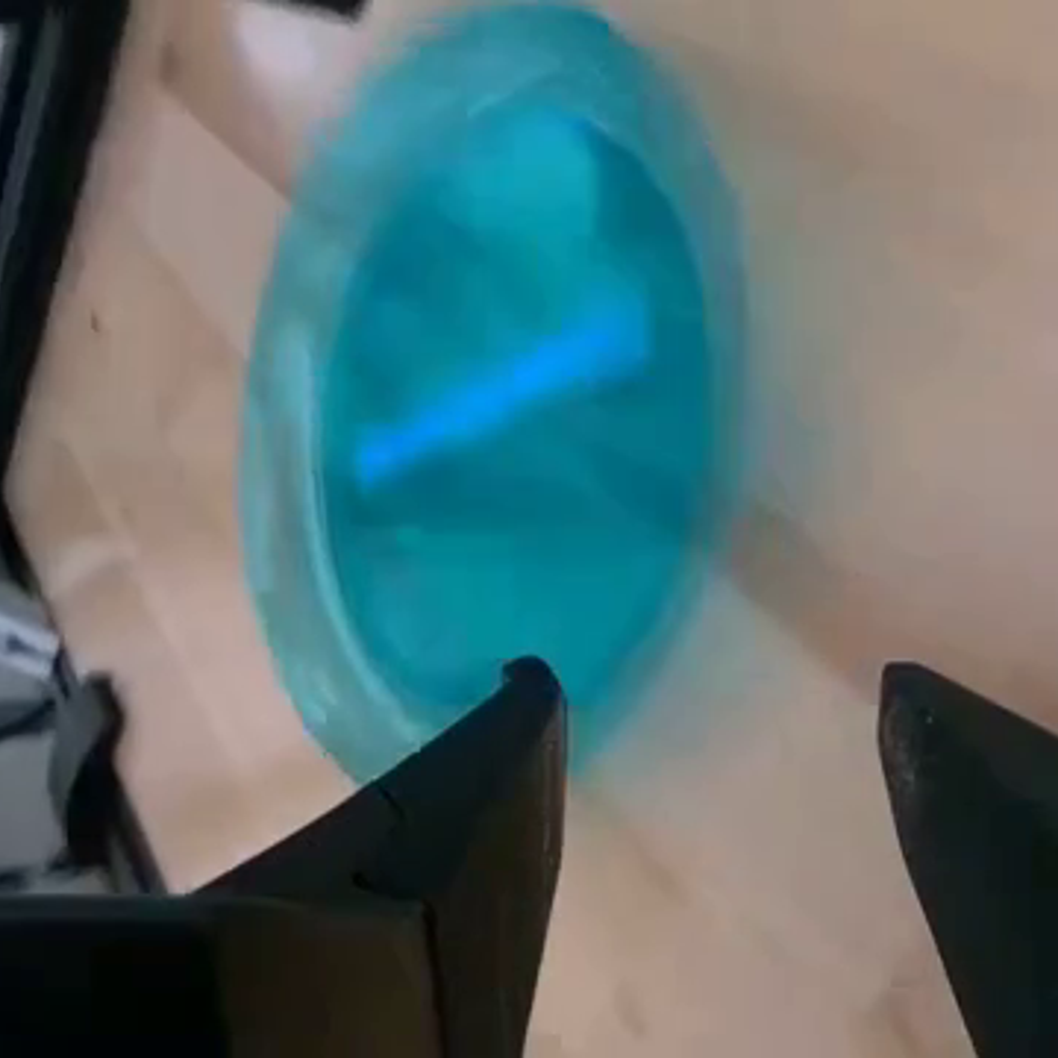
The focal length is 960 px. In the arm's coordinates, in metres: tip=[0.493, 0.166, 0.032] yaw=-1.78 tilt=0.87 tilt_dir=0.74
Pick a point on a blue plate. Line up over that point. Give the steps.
Blue plate: at (486, 415)
Going straight down, the gripper lands at: (903, 684)
Gap right in the picture ≈ -0.087 m
Gap up in the picture ≈ 0.051 m
Picture right, in the arm's axes = (cos(yaw), sin(yaw)) = (cos(-1.78), sin(-1.78)) = (-0.208, -0.978)
Picture up, in the arm's axes = (-sin(yaw), cos(yaw)) = (0.978, -0.208)
Move = gap right × picture right + gap up × picture up = -0.087 × (-0.208, -0.978) + 0.051 × (0.978, -0.208) = (0.068, 0.074) m
New position = tip + move = (0.493, 0.166) + (0.068, 0.074) = (0.561, 0.240) m
Distance to move = √(0.068² + 0.074²) = 0.100 m
Lined up before the move (within 0.02 m)? 0.100 ≥ 0.02, so no
